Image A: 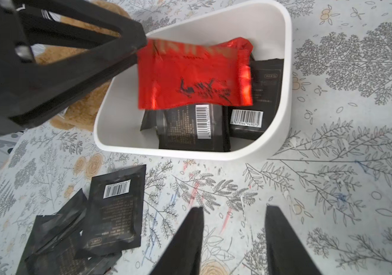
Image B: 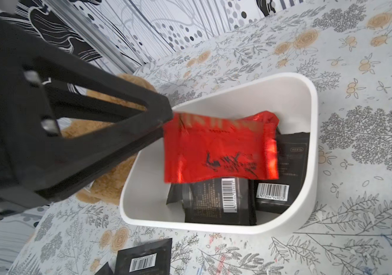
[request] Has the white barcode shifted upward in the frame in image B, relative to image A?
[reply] no
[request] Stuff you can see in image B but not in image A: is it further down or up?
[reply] up
